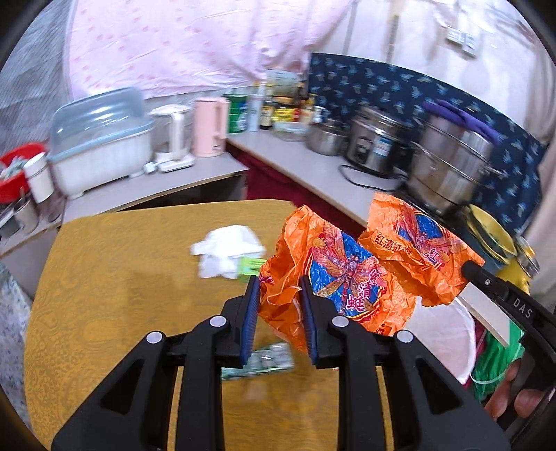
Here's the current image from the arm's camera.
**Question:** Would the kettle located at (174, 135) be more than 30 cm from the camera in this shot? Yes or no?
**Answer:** yes

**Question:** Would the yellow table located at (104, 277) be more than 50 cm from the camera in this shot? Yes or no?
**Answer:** no

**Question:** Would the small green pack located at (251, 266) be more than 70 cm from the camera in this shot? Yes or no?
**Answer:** no

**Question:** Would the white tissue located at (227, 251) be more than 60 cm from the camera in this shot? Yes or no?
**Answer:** no

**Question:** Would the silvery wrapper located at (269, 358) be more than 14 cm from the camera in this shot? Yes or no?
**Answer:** yes

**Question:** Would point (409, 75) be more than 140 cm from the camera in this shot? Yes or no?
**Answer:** no

